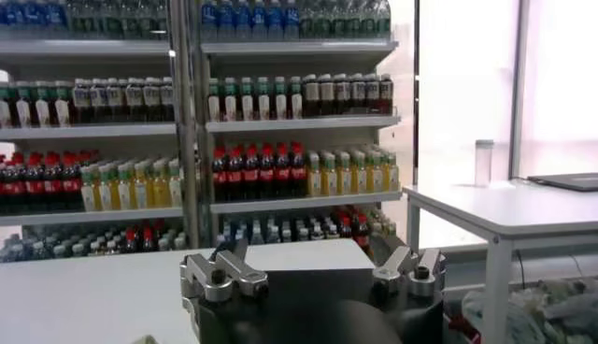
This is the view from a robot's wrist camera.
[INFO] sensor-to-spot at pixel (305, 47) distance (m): 1.37
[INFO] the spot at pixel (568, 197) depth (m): 1.00
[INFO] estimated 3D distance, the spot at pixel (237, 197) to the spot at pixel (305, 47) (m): 0.73
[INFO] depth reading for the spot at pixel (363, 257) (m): 0.61
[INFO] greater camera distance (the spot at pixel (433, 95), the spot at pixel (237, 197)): spot at pixel (433, 95)
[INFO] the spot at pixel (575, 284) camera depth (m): 1.27
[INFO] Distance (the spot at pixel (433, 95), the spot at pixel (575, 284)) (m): 1.23
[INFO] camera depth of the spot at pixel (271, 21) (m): 1.36
